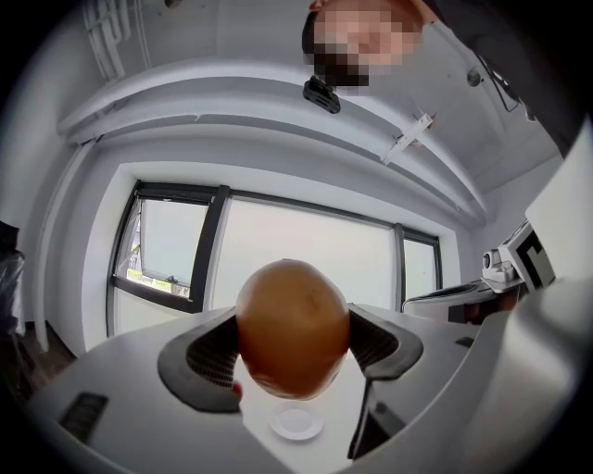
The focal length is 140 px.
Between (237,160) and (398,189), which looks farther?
(398,189)

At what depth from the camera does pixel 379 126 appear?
2.048ft

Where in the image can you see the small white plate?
(296, 423)

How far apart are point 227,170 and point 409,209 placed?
1405 millimetres

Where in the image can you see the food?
(293, 326)

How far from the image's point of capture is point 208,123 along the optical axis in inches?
25.43

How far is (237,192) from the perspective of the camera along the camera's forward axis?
996mm

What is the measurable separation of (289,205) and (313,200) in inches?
7.61

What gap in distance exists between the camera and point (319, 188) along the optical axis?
35.15 inches

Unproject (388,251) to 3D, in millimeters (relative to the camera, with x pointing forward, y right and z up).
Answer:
(1261, 924, -136)

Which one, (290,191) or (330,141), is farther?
(290,191)

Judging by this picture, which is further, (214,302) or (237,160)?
(214,302)

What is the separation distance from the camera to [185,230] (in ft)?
3.185

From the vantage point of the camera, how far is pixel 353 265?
1.136 meters

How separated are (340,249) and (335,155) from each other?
2.393 ft

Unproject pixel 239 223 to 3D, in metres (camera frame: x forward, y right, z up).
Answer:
(1.005, -0.432, 0.108)

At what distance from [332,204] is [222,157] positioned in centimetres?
84.0

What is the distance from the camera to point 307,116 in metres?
0.586

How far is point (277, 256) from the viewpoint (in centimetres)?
101.3
